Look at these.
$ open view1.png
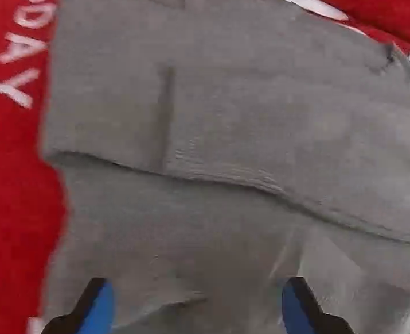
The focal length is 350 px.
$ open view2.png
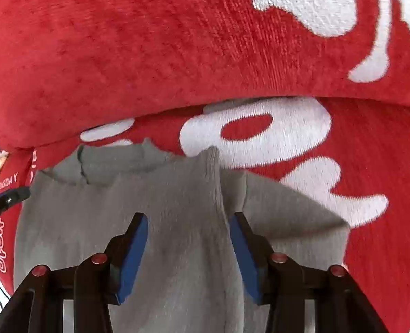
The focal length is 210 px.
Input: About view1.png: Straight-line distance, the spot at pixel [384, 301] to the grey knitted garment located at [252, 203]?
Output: around 10.8 cm
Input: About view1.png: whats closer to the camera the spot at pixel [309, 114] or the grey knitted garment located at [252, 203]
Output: the grey knitted garment located at [252, 203]
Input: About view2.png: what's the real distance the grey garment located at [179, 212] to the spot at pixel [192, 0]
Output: around 14.6 cm
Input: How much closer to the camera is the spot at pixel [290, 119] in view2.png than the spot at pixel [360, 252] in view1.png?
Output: 4.6 cm
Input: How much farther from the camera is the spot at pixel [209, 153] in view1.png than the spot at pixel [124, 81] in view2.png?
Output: 7.4 cm
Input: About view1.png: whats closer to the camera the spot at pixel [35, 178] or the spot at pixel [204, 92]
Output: the spot at pixel [35, 178]
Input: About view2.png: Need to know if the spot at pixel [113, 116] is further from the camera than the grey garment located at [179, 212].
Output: yes
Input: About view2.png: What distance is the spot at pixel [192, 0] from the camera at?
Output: around 7.9 cm
